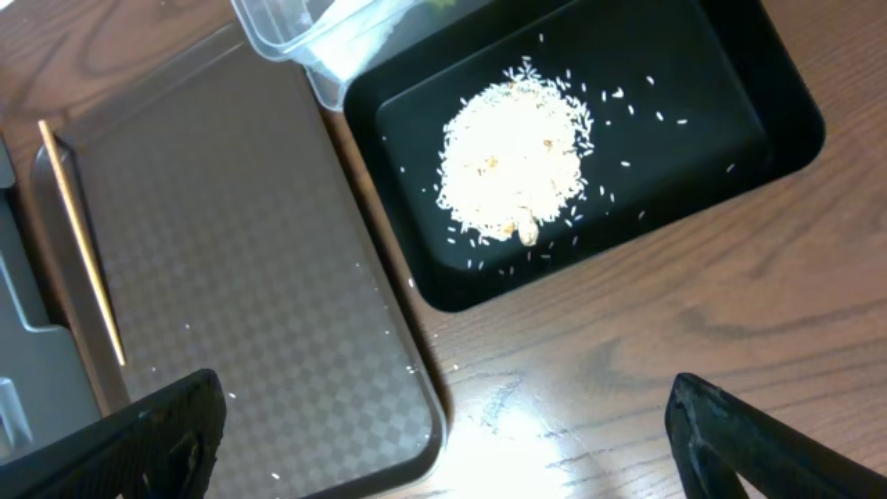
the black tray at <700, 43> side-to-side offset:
18 centimeters to the right
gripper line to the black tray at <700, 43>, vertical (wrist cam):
7 centimeters up
